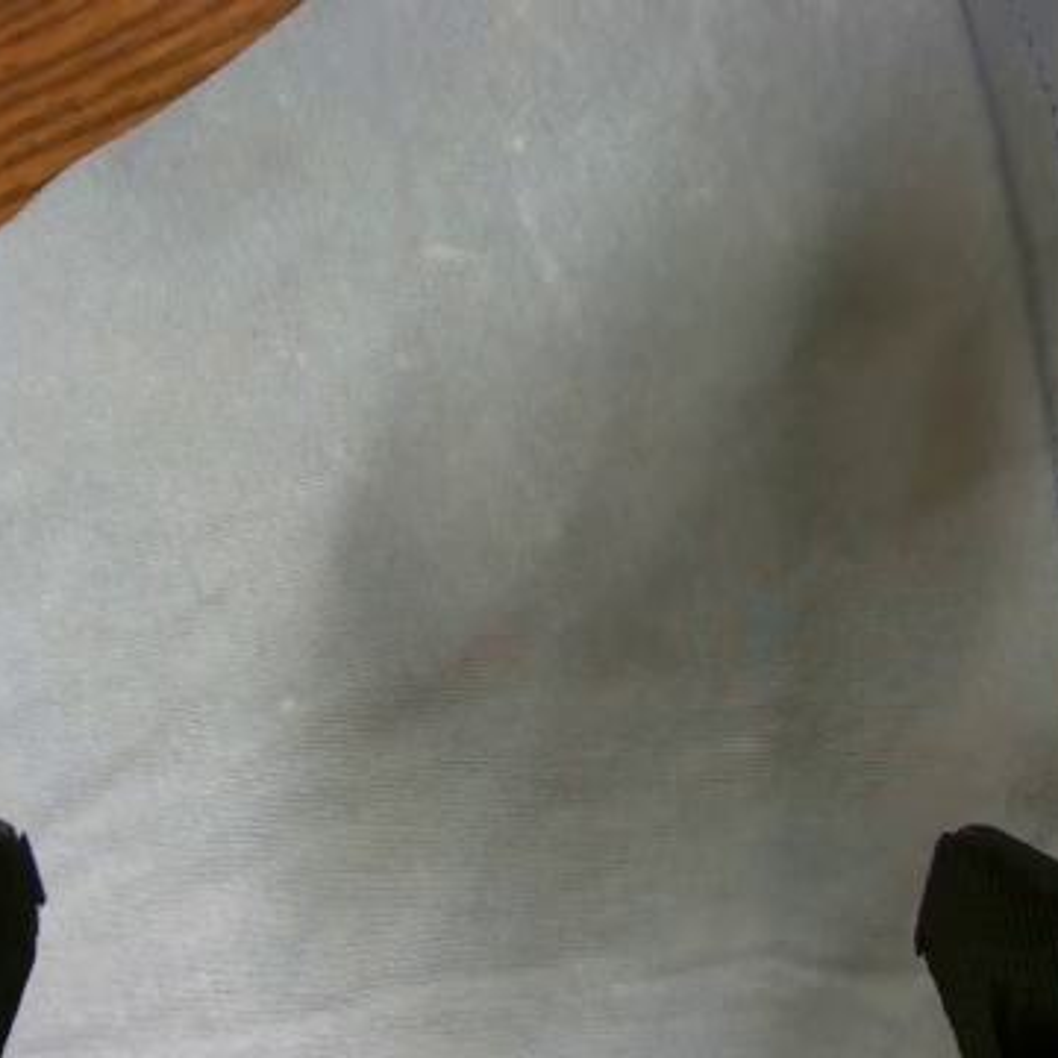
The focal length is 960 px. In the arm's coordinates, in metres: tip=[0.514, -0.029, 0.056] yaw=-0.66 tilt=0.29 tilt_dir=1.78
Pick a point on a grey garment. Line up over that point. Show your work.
Grey garment: at (536, 509)
Going straight down, the gripper lands at: (563, 660)
Gap right in the image ≈ -0.005 m
Gap up in the image ≈ 0.024 m
Image right, in the arm's axes = (cos(yaw), sin(yaw)) = (cos(-0.66), sin(-0.66)) = (0.790, -0.613)
Image up, in the arm's axes = (-sin(yaw), cos(yaw)) = (0.613, 0.790)
Move = gap right · image right + gap up · image up = -0.005 · (0.790, -0.613) + 0.024 · (0.613, 0.790) = (0.011, 0.022) m
Goal = tip + move = (0.514, -0.029) + (0.011, 0.022) = (0.525, -0.007) m
Distance to move = √(0.011² + 0.022²) = 0.025 m
Lined up already (within 0.02 m)? 0.025 ≥ 0.02, so no
